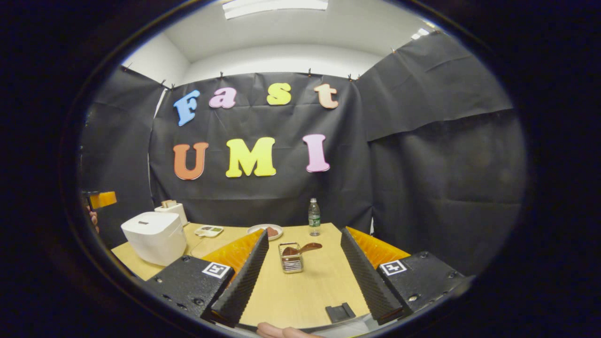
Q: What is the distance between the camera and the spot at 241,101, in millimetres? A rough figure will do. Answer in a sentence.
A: The photo places the spot at 241,101 at a depth of 978 mm.
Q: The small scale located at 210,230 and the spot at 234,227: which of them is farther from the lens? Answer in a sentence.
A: In terms of distance to the camera, between the small scale located at 210,230 and the spot at 234,227 the larger belongs to the spot at 234,227.
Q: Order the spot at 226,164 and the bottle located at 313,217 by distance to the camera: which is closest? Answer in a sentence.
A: Of the spot at 226,164 and the bottle located at 313,217, the one in front from the camera's view is the bottle located at 313,217.
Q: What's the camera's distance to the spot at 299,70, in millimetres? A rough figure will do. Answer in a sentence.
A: The spot at 299,70 has a depth from the camera of 1075 mm.
